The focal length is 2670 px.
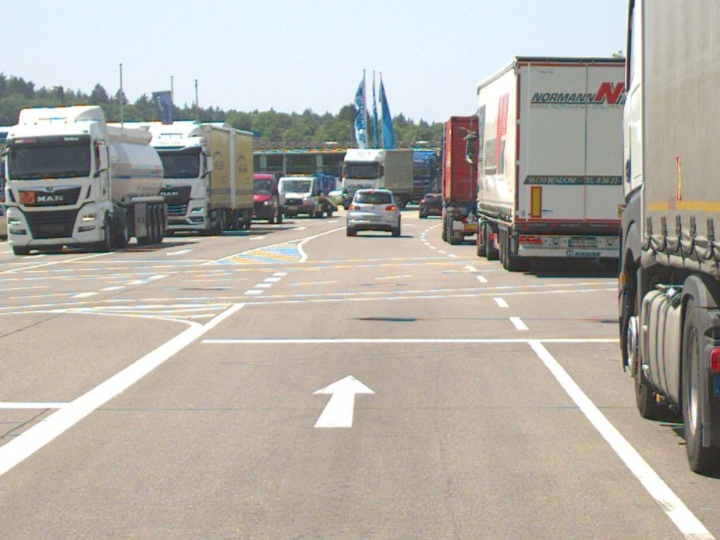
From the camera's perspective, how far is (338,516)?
1296cm

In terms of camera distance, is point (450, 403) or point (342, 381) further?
point (342, 381)

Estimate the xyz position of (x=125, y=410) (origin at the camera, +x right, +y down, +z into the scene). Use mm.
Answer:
(-1688, 1004, 19336)

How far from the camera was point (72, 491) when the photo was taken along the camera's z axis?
14.2 meters

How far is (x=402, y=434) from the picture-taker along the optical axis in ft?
57.1

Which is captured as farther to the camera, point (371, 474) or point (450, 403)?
point (450, 403)

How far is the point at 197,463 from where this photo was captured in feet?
51.4

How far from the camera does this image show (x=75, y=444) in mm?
16648

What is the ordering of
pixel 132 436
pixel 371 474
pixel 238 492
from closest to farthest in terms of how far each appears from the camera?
pixel 238 492 → pixel 371 474 → pixel 132 436

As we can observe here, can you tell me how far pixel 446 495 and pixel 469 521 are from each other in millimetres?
927

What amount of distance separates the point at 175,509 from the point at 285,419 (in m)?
5.18

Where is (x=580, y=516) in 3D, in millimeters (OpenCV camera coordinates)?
(1070, 1188, 12957)

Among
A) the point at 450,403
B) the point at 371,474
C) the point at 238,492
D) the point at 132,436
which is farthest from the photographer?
the point at 450,403

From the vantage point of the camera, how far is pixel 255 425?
18021mm

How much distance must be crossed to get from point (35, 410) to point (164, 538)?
744 cm

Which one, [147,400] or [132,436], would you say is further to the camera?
[147,400]

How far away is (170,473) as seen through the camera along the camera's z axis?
15106 mm

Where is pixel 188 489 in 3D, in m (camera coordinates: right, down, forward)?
(-0.90, 1.15, 14.09)

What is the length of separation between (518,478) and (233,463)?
1849mm

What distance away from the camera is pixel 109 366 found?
24.0m

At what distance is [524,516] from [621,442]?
3.94 metres

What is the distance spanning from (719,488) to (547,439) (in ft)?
9.39

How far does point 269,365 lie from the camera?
2428 cm
